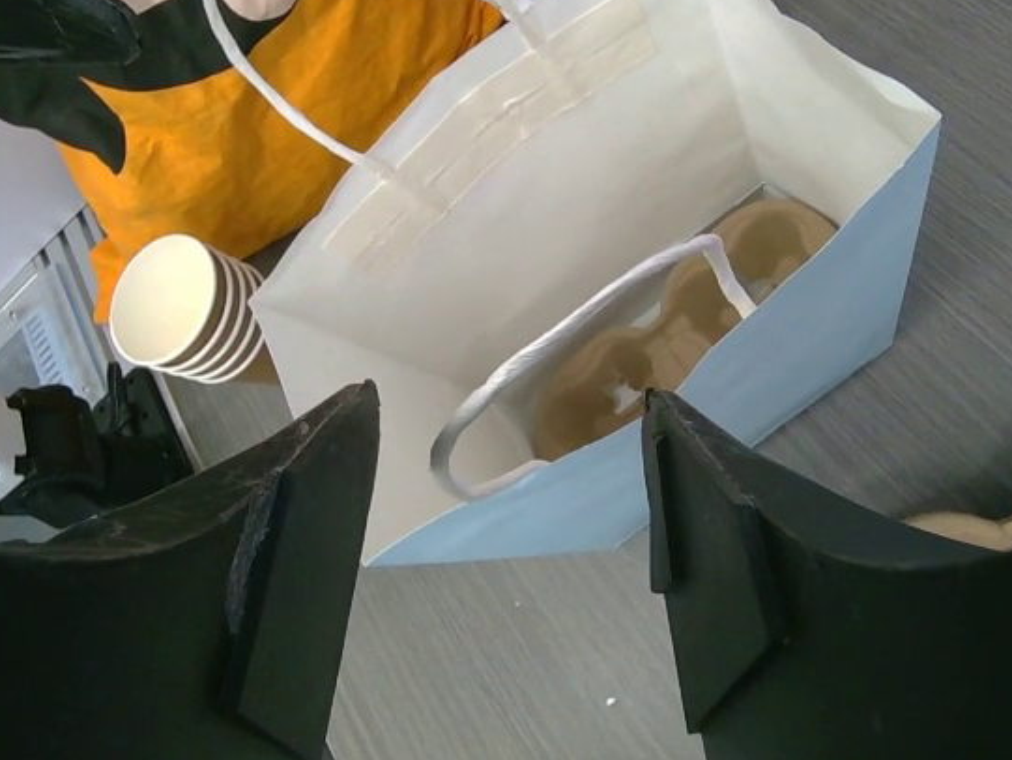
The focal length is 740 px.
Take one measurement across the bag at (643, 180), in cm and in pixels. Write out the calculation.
Real span ≈ 21.4 cm
Opposite edges: (300, 235), (936, 134)
Span in the image = sqrt((936 - 300)^2 + (235 - 134)^2) = 644 px
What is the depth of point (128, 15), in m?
0.159
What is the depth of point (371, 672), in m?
0.504
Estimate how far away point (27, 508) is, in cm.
49.7
